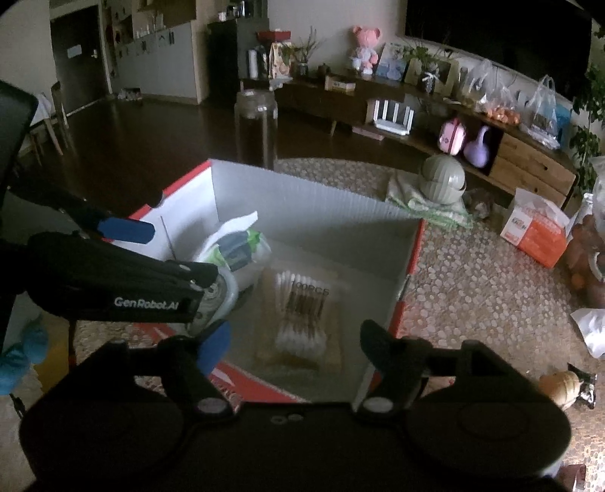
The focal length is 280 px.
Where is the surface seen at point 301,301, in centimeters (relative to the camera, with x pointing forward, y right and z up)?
(24.1, 0.3, -3.7)

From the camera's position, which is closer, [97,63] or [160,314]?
[160,314]

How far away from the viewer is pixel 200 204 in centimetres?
36.1

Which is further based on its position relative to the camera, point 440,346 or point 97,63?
point 97,63

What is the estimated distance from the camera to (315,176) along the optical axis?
522mm

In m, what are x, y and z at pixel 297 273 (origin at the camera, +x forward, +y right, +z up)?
(0.263, 0.000, -0.014)

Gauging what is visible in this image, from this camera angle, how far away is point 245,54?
6.136 ft

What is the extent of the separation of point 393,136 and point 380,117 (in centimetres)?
17.6

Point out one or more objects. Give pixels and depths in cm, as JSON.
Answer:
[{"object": "plastic bag", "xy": [238, 242], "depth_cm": 31.6}, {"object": "correction tape dispenser", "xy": [221, 299], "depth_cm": 26.8}, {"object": "tabletop", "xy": [473, 273], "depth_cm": 36.1}, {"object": "cotton swabs", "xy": [303, 318], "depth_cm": 23.0}]

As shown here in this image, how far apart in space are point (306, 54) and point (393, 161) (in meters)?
1.171

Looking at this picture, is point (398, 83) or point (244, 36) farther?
point (244, 36)

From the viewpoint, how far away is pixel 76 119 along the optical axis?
295.1cm

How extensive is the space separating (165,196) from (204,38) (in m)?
2.831

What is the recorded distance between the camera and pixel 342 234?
32.8 cm

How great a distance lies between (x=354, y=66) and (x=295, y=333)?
1.942 metres

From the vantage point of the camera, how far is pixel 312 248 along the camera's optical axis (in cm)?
36.3

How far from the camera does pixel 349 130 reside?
74.96 inches

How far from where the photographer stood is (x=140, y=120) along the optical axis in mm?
2457
